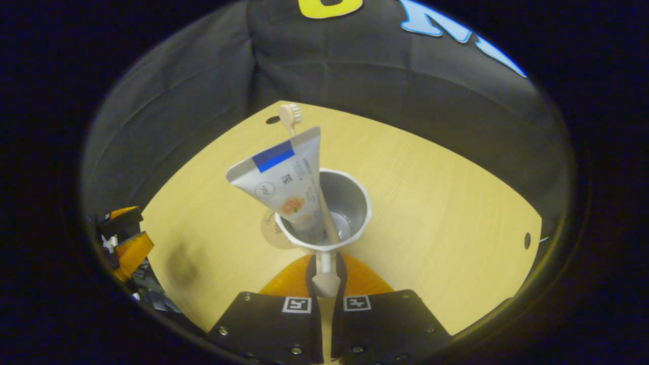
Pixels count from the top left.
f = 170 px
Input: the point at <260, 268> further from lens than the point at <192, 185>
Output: nope
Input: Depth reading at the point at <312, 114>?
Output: Roughly 501 mm from the viewpoint.
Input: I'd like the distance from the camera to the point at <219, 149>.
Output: That's 438 mm.
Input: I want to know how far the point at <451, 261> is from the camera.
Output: That's 184 mm.
